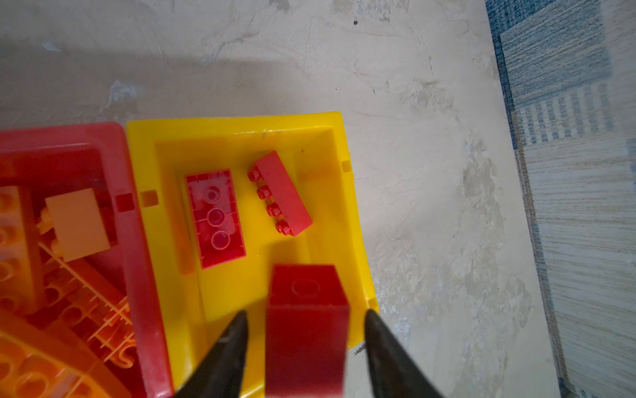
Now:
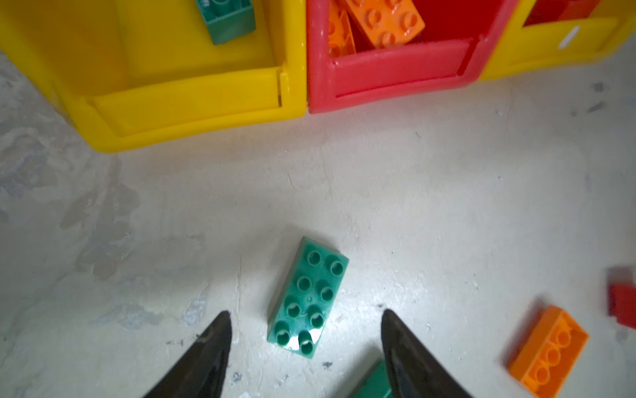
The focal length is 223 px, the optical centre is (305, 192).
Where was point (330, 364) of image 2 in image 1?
out of view
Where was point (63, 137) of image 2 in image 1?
out of view
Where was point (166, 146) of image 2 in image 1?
out of view
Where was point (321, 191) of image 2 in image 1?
out of view
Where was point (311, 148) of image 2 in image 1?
out of view
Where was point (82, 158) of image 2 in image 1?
out of view
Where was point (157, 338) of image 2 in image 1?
out of view
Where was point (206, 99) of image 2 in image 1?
out of view
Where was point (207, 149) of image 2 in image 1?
out of view
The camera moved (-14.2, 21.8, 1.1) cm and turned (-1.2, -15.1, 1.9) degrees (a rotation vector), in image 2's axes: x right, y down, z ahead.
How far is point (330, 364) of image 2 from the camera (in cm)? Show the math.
Same point in image 1: out of view, so can't triangulate
Depth ≈ 16.1 cm
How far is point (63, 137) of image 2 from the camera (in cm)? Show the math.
Same point in image 1: out of view, so can't triangulate
Depth ≈ 14.5 cm
